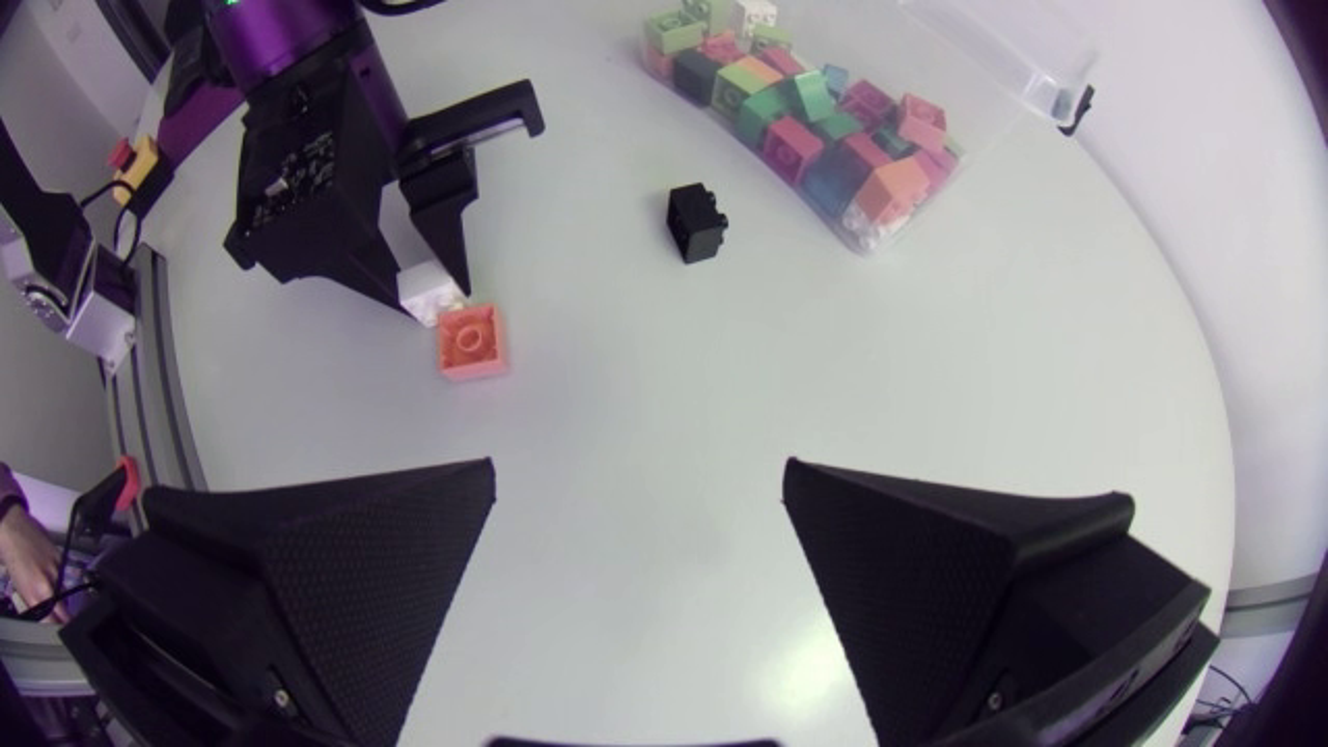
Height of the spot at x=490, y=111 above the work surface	10.5 cm
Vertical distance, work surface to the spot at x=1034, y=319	0.0 cm
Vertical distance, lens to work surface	23.3 cm
